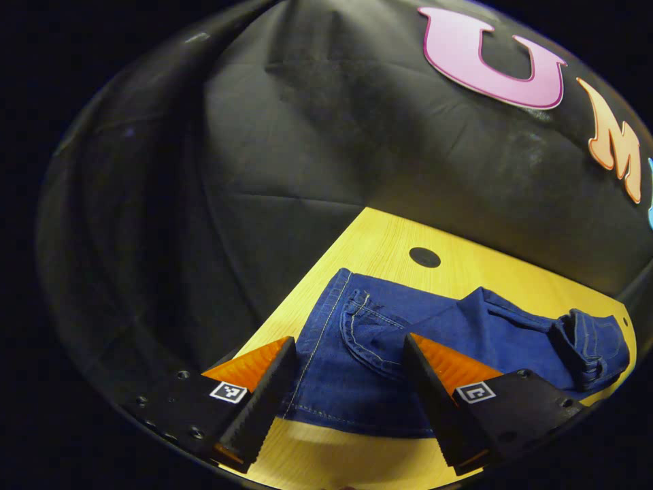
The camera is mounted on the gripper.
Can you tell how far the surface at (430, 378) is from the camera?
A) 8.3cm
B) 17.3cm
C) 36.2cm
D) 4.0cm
A

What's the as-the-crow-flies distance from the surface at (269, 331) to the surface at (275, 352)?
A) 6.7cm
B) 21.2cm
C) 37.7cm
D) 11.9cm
A

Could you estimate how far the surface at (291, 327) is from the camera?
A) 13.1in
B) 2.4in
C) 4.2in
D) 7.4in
D

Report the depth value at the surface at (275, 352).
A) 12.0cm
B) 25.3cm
A

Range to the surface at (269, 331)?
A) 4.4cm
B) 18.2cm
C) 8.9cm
B

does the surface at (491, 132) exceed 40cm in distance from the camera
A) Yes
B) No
B

